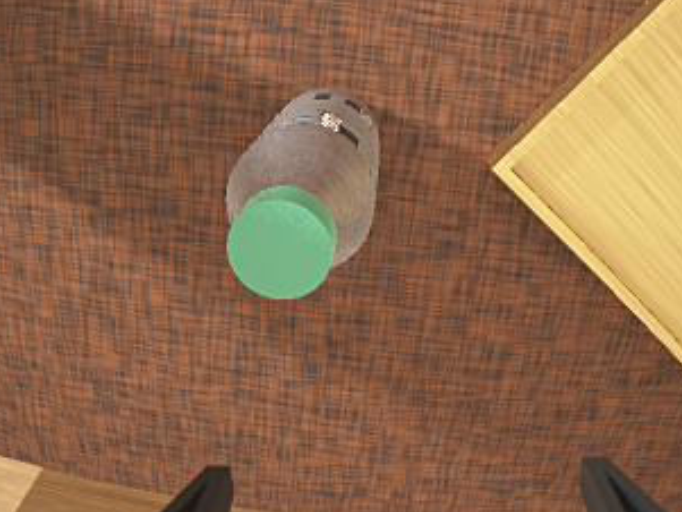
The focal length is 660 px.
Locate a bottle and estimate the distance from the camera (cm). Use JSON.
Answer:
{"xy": [304, 193], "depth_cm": 18.7}

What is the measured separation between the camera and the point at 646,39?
26.8 cm

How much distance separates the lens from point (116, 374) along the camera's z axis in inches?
14.44

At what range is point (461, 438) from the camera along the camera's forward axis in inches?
14.37

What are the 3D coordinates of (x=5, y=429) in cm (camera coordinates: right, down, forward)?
(-22.6, 11.8, 39.6)

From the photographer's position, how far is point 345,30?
282 mm

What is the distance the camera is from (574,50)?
0.906 ft

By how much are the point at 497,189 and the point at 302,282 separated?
15.1 centimetres

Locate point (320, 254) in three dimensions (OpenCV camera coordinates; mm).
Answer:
(-6, 0, 183)

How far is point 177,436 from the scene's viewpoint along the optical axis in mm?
381

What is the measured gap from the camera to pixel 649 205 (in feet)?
0.980

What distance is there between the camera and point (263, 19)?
0.283m
